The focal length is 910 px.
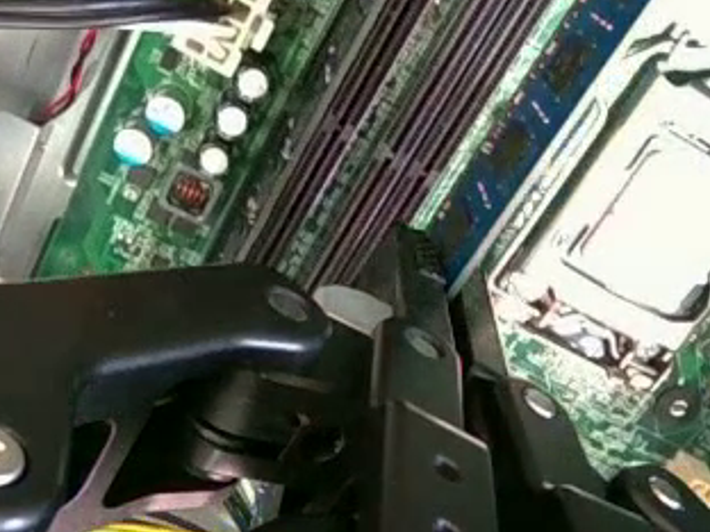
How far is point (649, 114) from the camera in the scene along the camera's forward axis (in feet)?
0.627

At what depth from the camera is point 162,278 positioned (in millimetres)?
110

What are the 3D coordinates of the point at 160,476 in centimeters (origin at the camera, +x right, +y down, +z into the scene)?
(-2.4, 2.6, 10.9)

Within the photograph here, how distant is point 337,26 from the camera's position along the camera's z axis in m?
0.179

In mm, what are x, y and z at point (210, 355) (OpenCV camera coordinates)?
(-17, 11, 105)

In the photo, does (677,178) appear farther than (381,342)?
Yes

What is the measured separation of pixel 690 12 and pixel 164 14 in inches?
4.18

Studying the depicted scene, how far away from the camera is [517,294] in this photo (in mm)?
210

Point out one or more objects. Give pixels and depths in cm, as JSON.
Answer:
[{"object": "black slot rails", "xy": [385, 60], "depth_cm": 18.3}]

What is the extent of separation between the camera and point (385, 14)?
18.0cm

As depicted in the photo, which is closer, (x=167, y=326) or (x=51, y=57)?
(x=167, y=326)

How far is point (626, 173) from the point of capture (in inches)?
7.72

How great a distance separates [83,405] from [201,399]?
2.3cm

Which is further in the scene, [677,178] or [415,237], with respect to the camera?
[677,178]

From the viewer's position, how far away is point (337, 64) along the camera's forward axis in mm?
180

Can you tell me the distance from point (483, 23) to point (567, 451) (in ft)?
0.315

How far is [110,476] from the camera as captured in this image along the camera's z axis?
9.9 cm
